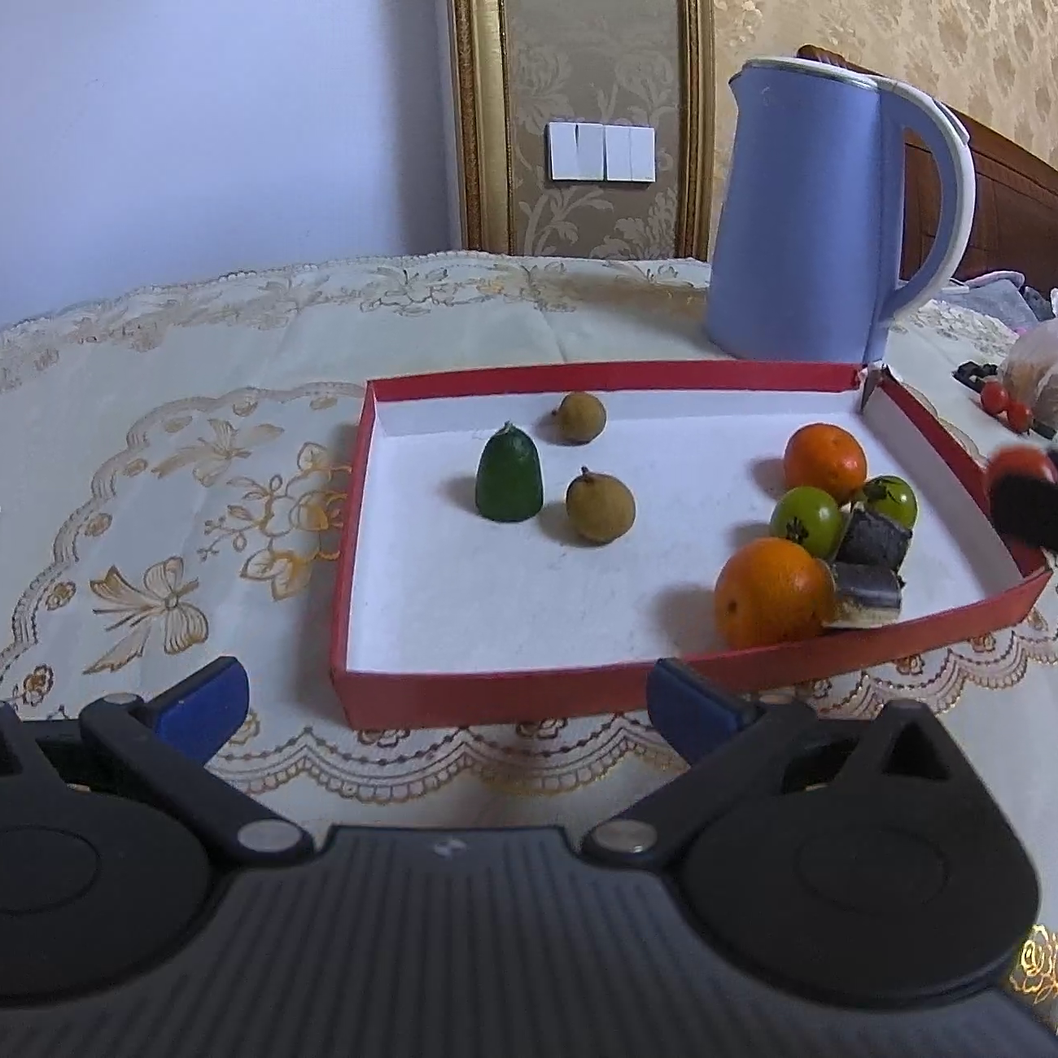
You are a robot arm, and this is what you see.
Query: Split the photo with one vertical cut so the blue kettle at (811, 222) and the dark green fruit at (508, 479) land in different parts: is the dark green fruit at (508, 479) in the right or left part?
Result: left
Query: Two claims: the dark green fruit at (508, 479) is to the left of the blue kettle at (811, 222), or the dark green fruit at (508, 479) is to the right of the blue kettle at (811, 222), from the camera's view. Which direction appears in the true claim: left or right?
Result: left
